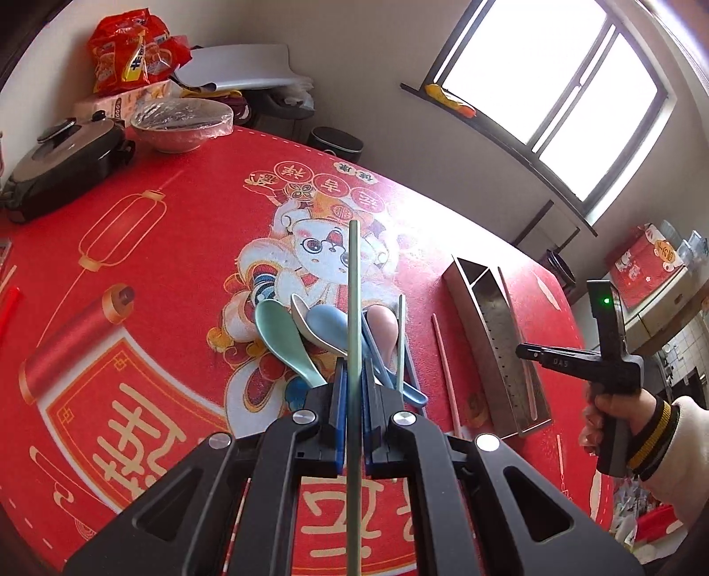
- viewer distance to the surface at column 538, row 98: 89.0 centimeters
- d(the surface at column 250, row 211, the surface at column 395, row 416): 33.8 centimeters
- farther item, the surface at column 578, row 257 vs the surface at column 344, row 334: The surface at column 578, row 257
